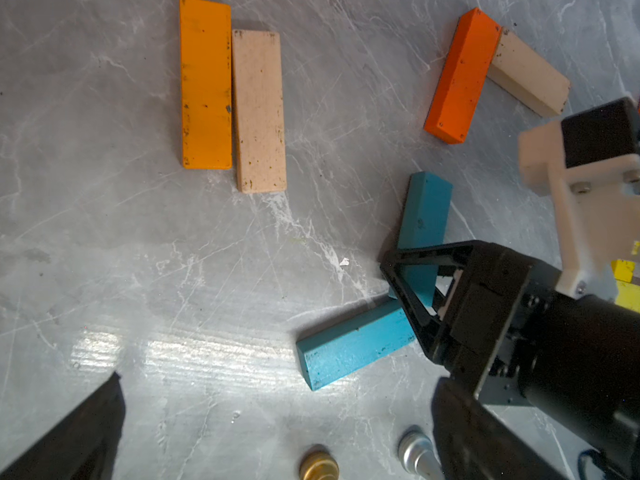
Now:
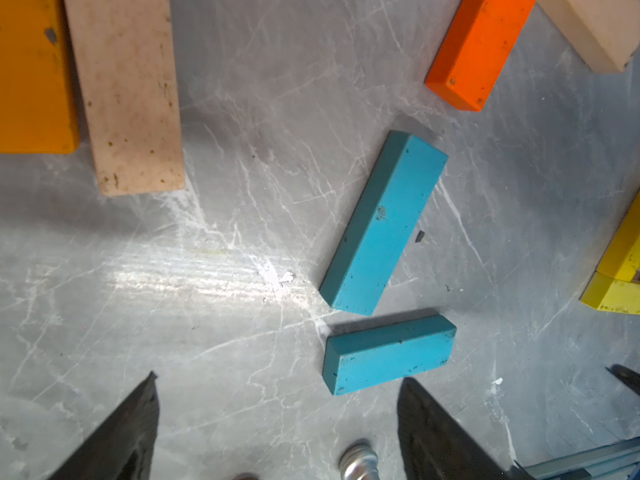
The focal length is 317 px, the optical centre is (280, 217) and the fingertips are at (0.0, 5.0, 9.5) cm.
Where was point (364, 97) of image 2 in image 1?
[386, 138]
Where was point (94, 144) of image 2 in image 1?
[242, 163]
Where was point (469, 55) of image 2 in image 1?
[449, 109]
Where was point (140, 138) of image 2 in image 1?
[265, 159]
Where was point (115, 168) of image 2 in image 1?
[251, 176]
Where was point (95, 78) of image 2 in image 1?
[246, 128]
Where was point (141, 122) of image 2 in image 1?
[266, 150]
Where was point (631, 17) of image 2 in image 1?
[556, 81]
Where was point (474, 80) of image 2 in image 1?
[455, 123]
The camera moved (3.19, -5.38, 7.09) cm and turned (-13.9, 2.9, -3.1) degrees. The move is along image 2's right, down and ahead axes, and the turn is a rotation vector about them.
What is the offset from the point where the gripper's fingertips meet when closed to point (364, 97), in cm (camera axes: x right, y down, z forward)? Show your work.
Match in image 1: (386, 138)
Lens distortion: small
Without the rotation = (386, 138) rotated by (13.9, -2.9, 3.1) degrees = (384, 58)
Disparity in y = 58 - 97 = -39 px
Pixels from centre = 58 - 217 = -159 px
Depth = (focal length * move down - pixels from centre * move ahead) / disparity = (317 * (-5.38) - (-159) * 7.09) / (-39) = (-1705.46 - (-1127.31)) / (-39) = -578.15 / (-39) = 14.8 cm
Right of the camera ~ 4.0 cm
Down from the camera ~ -5.3 cm
Offset = (right, down, depth) - fingertips = (4.0, -5.3, 14.8) - (0.0, 5.0, 9.5) = (4.0, -10.3, 5.3) cm
Is that point where the fingertips would close? no
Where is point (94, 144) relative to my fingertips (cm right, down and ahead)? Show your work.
Match in image 1: (242, 163)
Lens distortion: small
Without the rotation = (242, 163) rotated by (13.9, -2.9, 3.1) degrees = (227, 75)
Disparity in x = 227 - 94 = 133 px
Pixels from centre = 227 - 280 = -53 px
Depth = (focal length * move right - pixels from centre * move ahead) / disparity = (317 * 3.19 - (-53) * 7.09) / 133 = (1011.23 - (-375.77)) / 133 = 1387 / 133 = 10.4 cm
Right of the camera = (x - centre x) * depth / focal length = (94 - 280) * 10.4 / 317 = -6.1 cm
Down from the camera = (y - centre y) * depth / focal length = (144 - 217) * 10.4 / 317 = -2.4 cm
Offset = (right, down, depth) - fingertips = (-6.1, -2.4, 10.4) - (0.0, 5.0, 9.5) = (-6.1, -7.4, 0.9) cm
Is that point where the fingertips would close? no
